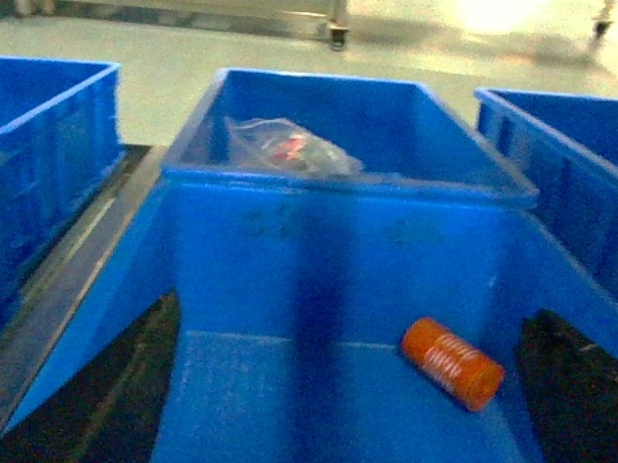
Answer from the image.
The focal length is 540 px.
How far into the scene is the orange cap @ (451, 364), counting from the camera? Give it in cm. 46.1 centimeters.
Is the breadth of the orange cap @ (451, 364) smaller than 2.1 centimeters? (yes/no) No.
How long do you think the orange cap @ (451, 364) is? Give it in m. 0.089 meters.
